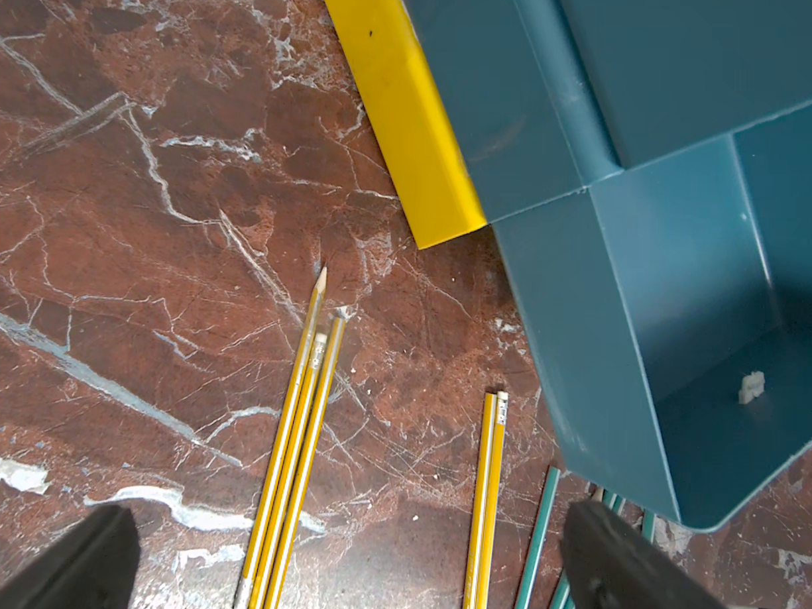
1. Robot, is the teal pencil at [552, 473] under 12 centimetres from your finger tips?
No
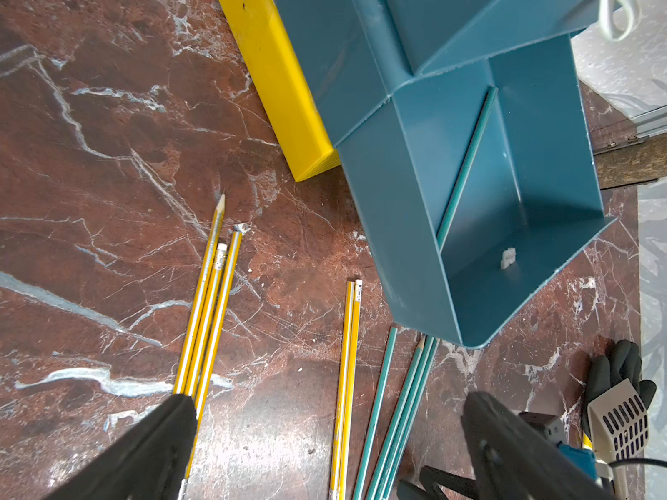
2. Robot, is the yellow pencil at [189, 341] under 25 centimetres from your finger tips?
Yes
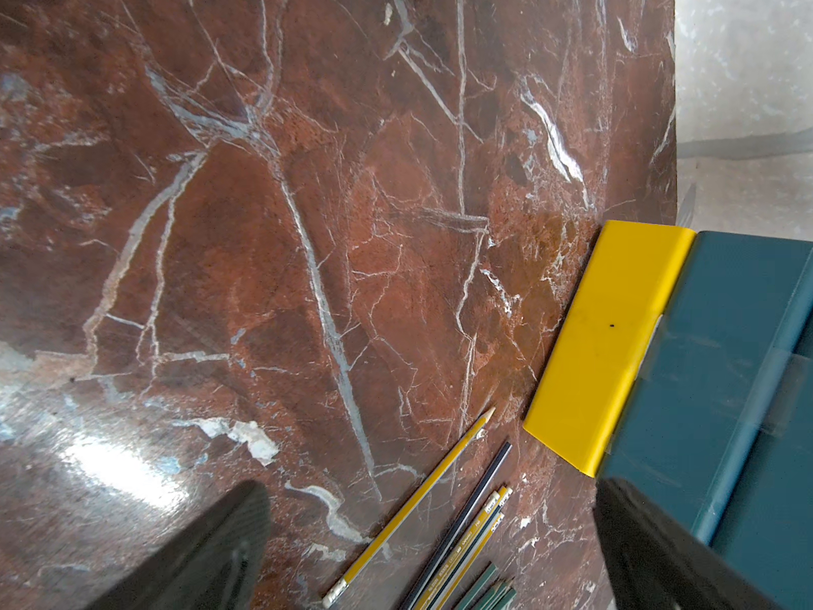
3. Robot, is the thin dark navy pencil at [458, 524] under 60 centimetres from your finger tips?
Yes
